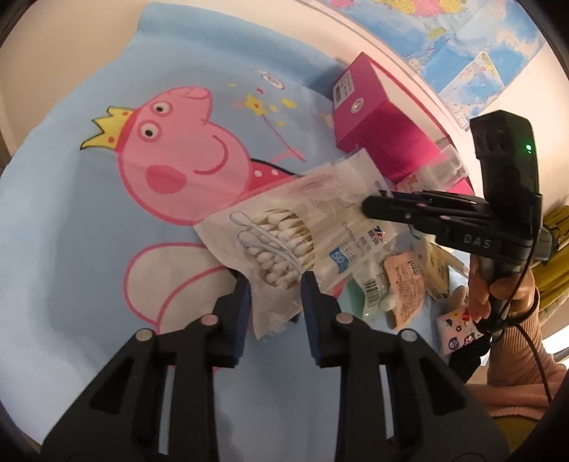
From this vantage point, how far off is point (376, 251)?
0.161 metres
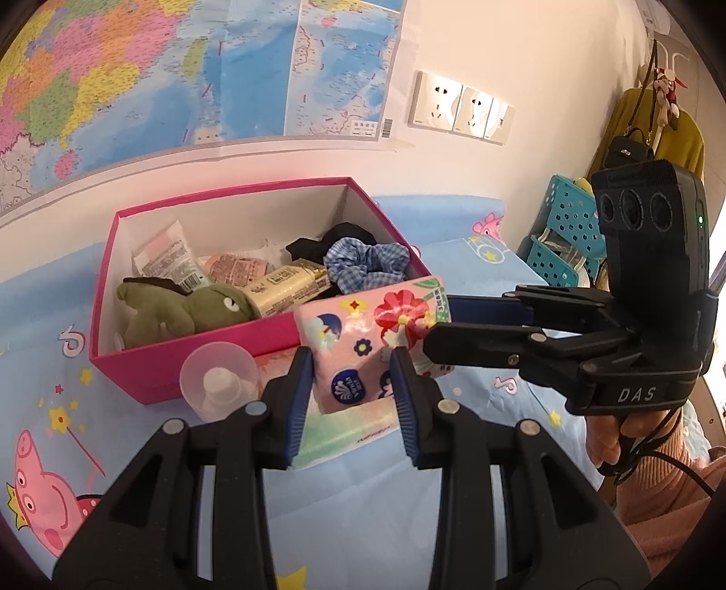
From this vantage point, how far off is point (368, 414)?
0.177 metres
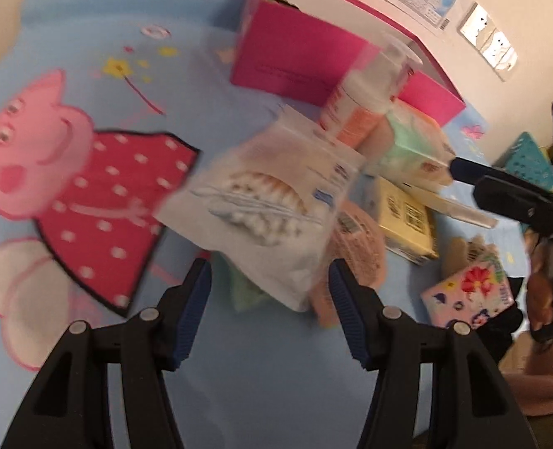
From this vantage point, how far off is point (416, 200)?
0.199 metres
